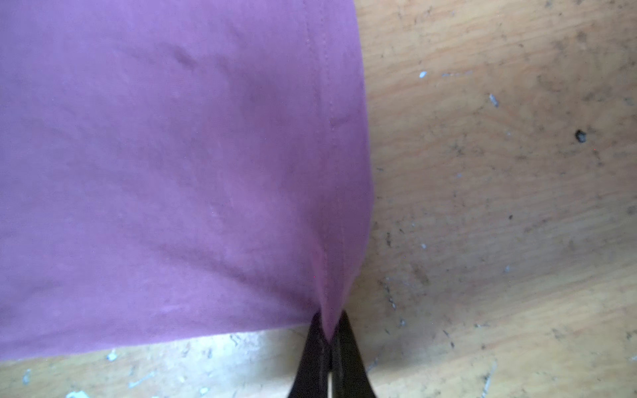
(1) distance from camera to point (113, 86) in m?
Solution: 0.086 meters
(2) What is the depth value of point (127, 153) in m?
Solution: 0.087 meters
(3) Give the depth of point (89, 261) relative to the camera. Measure in m.
Solution: 0.088 meters
(4) Point (89, 261) and point (383, 32): distance in m?
Solution: 0.152 meters
